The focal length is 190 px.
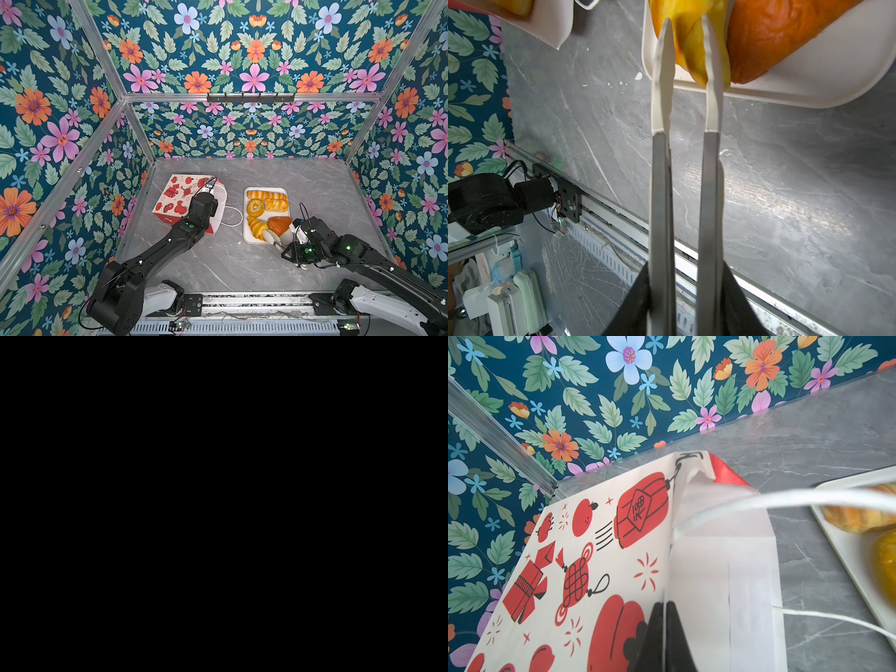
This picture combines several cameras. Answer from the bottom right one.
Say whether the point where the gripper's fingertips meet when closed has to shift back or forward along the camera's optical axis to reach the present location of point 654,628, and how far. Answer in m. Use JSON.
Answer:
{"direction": "back", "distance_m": 0.019}

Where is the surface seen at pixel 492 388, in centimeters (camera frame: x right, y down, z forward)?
(-36.1, -21.9, 36.8)

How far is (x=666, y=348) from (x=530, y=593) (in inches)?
16.49

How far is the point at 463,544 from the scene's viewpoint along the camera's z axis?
339 millimetres

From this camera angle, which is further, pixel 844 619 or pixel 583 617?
pixel 844 619

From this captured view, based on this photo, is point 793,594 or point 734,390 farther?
point 734,390

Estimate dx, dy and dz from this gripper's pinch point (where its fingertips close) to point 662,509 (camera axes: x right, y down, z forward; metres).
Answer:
(-0.004, -0.048, 0.040)

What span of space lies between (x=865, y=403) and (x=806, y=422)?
97mm

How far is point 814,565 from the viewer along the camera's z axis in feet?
0.77

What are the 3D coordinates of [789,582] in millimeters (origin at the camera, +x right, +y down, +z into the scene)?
(142, 90, 231)

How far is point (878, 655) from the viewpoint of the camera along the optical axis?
0.18 m

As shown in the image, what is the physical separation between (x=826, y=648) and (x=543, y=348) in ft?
1.89

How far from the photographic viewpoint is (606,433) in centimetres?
45.9

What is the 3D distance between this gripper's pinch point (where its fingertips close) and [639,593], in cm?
2.4

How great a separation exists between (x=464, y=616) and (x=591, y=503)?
0.35 metres

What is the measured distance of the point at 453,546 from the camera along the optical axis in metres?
0.33

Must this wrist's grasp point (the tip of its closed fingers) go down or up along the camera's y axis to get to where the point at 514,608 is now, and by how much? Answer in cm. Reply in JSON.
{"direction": "down", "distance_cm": 4.8}

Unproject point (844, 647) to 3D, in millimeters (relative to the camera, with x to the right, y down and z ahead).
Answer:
(170, 132, 189)

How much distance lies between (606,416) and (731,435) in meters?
0.29

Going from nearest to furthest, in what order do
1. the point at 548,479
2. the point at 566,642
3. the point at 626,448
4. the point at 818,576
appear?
the point at 566,642 → the point at 818,576 → the point at 626,448 → the point at 548,479

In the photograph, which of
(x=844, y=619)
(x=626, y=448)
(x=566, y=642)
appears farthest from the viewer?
(x=626, y=448)

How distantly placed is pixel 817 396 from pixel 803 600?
389 millimetres

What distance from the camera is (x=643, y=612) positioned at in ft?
0.34

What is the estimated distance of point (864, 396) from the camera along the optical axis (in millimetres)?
364

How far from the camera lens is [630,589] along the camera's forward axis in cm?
11.6

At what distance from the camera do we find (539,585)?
0.597 feet

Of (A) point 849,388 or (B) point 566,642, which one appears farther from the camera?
(A) point 849,388
